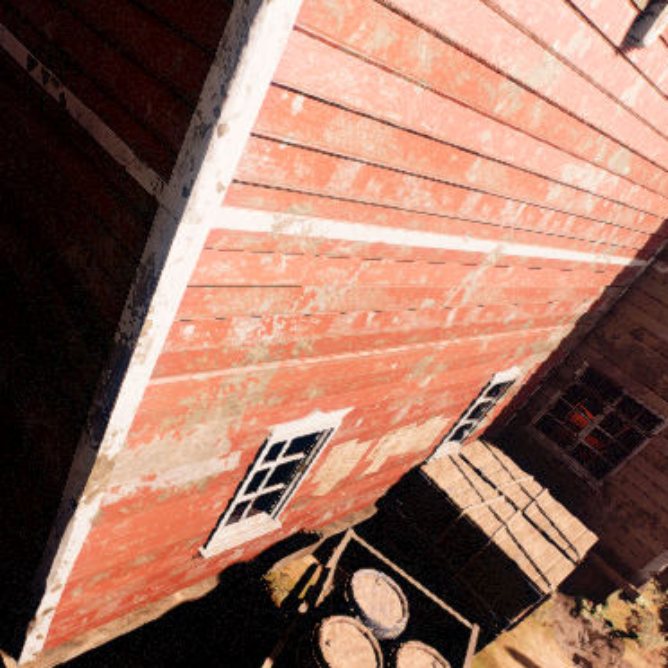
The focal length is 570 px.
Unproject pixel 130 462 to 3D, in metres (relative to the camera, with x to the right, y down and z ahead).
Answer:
(-1.29, 0.81, 3.42)

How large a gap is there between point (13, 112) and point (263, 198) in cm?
200

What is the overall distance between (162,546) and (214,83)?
362 cm

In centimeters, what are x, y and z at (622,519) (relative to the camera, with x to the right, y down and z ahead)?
(438, 294, 963)

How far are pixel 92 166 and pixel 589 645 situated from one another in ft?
32.3

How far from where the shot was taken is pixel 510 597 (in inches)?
288

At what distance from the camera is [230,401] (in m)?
3.77

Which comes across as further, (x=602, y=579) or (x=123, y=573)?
(x=602, y=579)

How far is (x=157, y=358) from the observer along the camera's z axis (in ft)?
9.60

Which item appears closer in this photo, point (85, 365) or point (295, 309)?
point (85, 365)

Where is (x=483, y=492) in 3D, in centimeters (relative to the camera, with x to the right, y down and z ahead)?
(198, 221, 819)

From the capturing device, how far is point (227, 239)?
2778mm

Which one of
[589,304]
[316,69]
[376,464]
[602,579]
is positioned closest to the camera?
[316,69]

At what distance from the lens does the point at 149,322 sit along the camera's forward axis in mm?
2725

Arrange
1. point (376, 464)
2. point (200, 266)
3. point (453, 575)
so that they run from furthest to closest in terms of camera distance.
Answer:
point (453, 575) → point (376, 464) → point (200, 266)

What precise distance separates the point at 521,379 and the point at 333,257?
5.96 metres

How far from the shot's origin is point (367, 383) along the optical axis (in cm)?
509

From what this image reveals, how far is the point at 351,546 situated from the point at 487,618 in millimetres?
2359

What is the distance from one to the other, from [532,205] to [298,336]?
2.38m

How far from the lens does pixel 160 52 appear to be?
8.32 feet

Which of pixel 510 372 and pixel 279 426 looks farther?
pixel 510 372

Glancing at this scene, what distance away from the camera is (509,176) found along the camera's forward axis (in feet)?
14.4

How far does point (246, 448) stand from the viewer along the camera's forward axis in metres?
4.34
